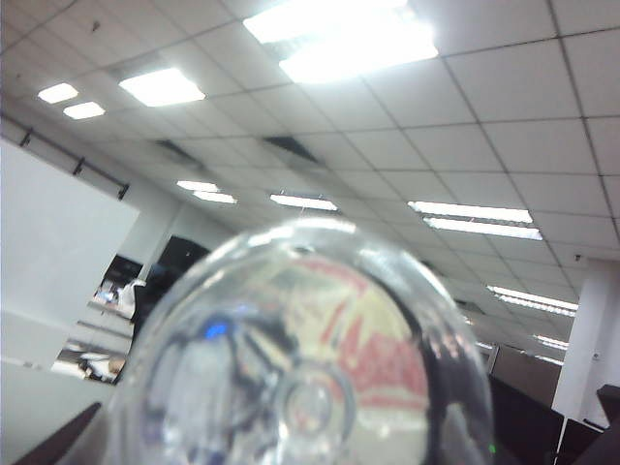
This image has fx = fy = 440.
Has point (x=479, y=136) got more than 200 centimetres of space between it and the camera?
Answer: yes
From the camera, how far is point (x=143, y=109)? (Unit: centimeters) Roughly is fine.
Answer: 483 centimetres
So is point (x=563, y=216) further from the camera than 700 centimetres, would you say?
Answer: no
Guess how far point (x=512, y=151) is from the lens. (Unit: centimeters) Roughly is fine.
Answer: 302 centimetres
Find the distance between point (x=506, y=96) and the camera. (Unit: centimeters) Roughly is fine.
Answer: 255 centimetres
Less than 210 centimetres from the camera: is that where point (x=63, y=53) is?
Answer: no
